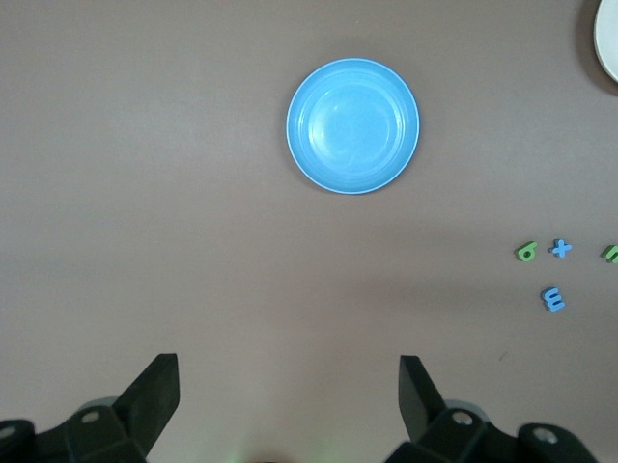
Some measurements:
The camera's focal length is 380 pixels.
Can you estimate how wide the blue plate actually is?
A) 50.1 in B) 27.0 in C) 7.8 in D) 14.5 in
C
